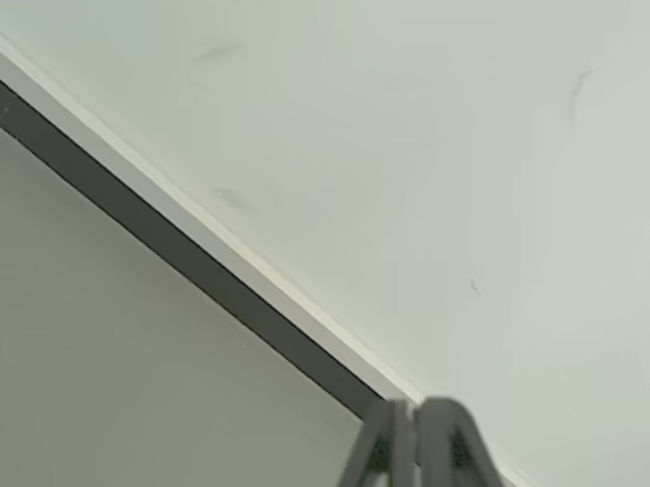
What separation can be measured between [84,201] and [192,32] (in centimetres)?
19.2

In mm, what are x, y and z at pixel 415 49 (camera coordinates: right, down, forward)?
(68, -139, 589)

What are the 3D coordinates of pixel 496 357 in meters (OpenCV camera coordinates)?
(0.158, 0.105, 0.704)

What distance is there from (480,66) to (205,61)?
0.698 ft

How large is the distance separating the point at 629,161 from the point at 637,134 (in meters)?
0.021

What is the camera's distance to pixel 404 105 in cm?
61.2

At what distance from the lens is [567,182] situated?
0.604 meters

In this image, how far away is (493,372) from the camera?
713 millimetres

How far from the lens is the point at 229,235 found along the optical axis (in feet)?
2.349

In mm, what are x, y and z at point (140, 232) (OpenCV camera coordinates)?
(-164, -8, 737)

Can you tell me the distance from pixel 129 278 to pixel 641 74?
0.449 m

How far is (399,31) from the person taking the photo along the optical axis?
1.926ft

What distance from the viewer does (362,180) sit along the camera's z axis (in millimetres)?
654

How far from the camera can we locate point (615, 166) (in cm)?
58.7

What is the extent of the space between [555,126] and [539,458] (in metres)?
0.346

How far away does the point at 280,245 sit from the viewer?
709 mm

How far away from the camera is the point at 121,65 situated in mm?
665

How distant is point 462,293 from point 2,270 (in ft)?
1.223
